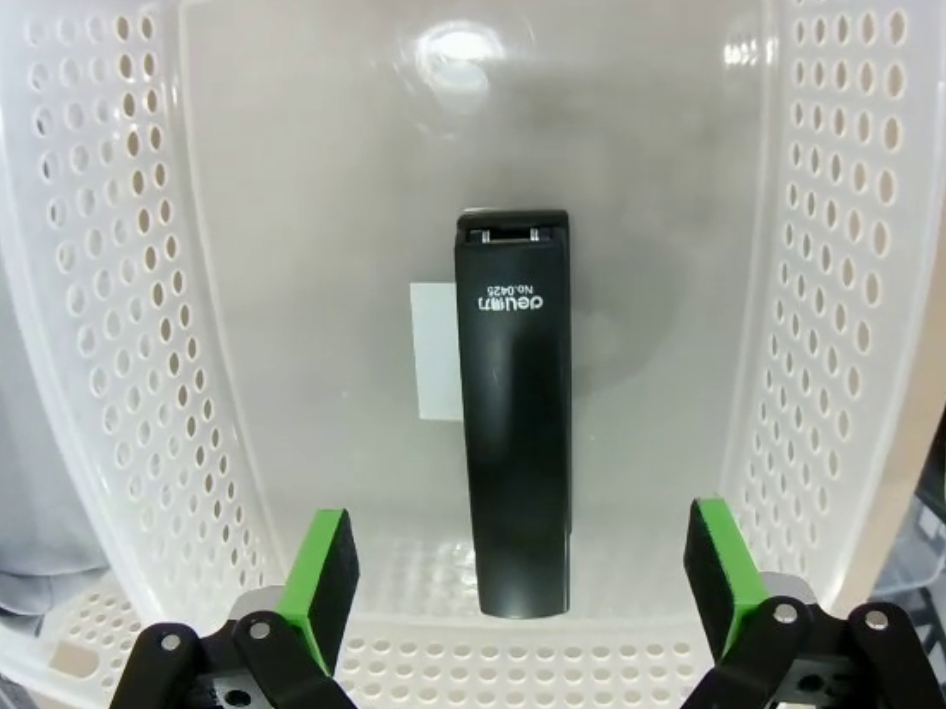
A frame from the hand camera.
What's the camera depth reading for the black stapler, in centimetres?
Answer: 15.8
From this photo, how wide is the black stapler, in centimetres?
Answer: 2.8
